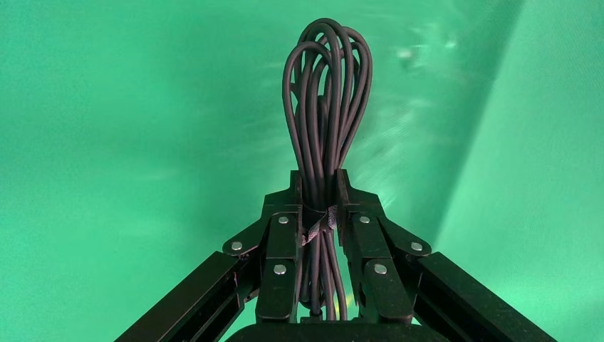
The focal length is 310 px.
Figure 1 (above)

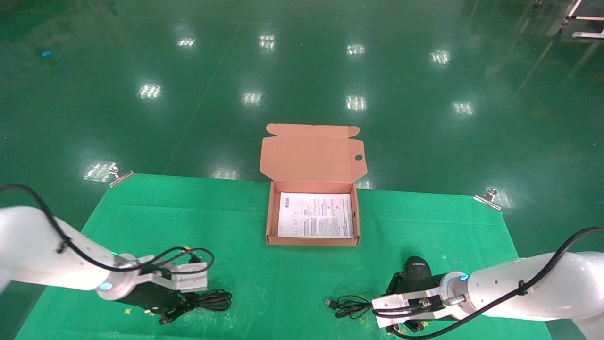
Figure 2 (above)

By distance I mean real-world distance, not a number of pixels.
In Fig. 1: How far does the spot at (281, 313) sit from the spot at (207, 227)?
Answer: 17.6cm
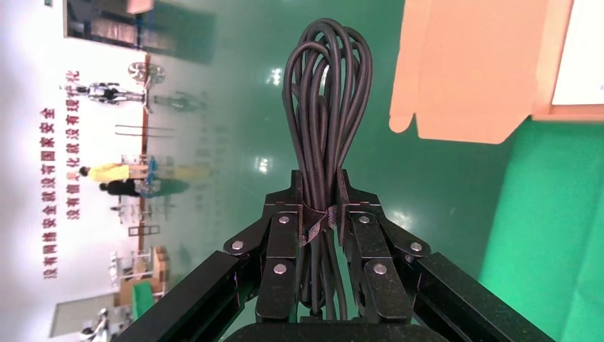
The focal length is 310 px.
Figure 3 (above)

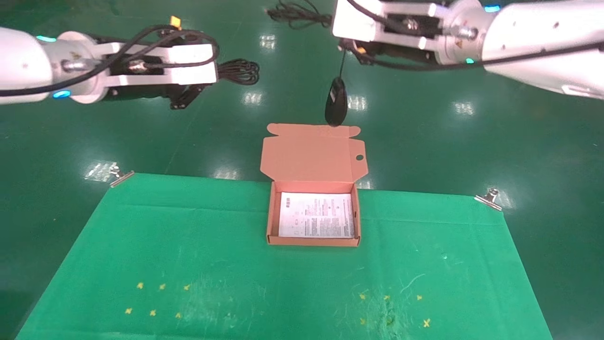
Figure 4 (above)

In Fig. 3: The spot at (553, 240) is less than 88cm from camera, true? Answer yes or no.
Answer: Yes
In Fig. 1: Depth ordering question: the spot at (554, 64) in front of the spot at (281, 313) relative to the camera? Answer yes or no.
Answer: No
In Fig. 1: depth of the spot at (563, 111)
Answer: 21.4cm
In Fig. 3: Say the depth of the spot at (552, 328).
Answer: 36.8cm
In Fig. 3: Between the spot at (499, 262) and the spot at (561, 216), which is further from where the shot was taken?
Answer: The spot at (499, 262)
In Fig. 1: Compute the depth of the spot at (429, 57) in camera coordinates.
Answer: 21.3cm
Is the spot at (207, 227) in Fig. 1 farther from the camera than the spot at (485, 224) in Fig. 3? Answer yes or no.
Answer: No
